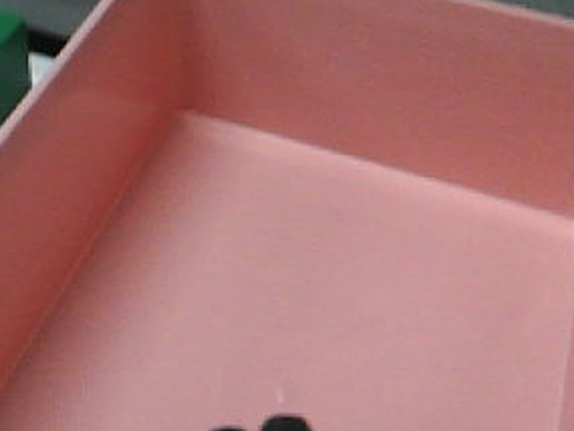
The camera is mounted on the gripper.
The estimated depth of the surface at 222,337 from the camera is 40.8 cm.
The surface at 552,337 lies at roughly 42.5 cm from the camera.
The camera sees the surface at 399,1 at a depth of 43.0 cm.
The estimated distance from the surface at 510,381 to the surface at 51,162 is 20.5 cm.
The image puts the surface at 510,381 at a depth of 40.7 cm.
